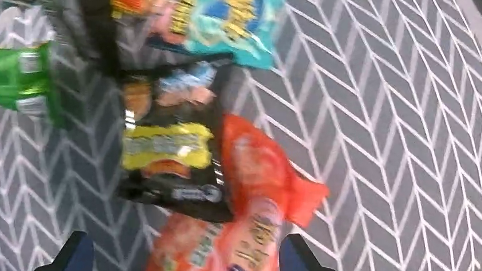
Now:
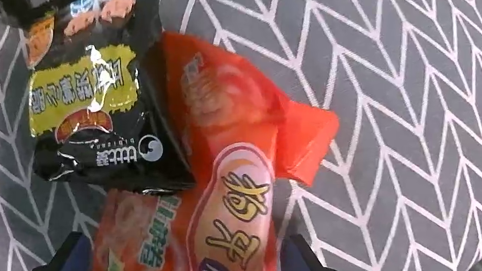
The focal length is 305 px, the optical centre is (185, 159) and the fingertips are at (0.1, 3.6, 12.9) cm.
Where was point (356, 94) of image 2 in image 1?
[347, 169]
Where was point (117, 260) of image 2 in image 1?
[172, 260]
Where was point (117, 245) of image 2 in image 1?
[174, 250]
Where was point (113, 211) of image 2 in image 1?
[174, 227]
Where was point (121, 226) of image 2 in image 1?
[179, 238]
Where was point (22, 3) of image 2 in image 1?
[117, 61]
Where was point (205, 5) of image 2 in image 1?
[255, 92]
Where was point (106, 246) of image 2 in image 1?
[164, 249]
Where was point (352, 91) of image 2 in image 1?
[345, 167]
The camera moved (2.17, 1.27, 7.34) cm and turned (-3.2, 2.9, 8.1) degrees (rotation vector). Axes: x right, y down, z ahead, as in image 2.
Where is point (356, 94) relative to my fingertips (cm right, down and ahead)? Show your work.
In image 1: (347, 169)
Lens distortion: too large to triangulate
Depth: about 13.5 cm
Right of the camera: about 8.7 cm
Down from the camera: about -3.3 cm
From the fingertips = (right, down, depth) - fingertips = (8.7, -3.3, 13.5) - (0.1, 3.6, 12.9) = (8.6, -6.9, 0.6) cm
Between the fingers? no
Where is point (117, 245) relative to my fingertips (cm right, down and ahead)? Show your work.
In image 1: (174, 250)
Lens distortion: small
Without the rotation = (174, 250) rotated by (3.2, -2.9, -8.1) degrees = (170, 234)
Shift in x = 170 - 117 = 53 px
Pixels from centre = 170 - 185 = -15 px
Depth = (focal length * move right - pixels from centre * move ahead) / shift = (305 * 2.17 - (-15) * 7.34) / 53 = (661.85 - (-110.1)) / 53 = 771.95 / 53 = 14.6 cm
Right of the camera: about -3.4 cm
Down from the camera: about 4.3 cm
From the fingertips = (right, down, depth) - fingertips = (-3.4, 4.3, 14.6) - (0.1, 3.6, 12.9) = (-3.5, 0.7, 1.7) cm
Between the fingers? maybe
